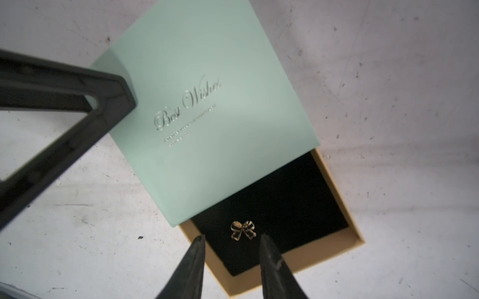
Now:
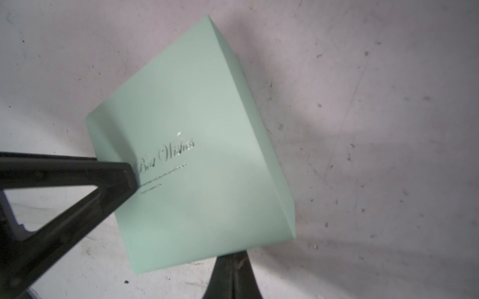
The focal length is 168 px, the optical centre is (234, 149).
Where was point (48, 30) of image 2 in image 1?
[71, 22]
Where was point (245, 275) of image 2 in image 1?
on the gripper
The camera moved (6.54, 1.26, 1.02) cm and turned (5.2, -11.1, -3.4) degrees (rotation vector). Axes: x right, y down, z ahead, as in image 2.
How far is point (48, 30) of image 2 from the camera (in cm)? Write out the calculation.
In image 1: (71, 22)
Lens distortion: small, but non-square pixels can throw off triangulation
Depth by eye ≈ 13.6 cm
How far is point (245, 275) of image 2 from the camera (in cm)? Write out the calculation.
In image 1: it moves with the camera, so can't triangulate
Depth by eye ≈ 6.6 cm
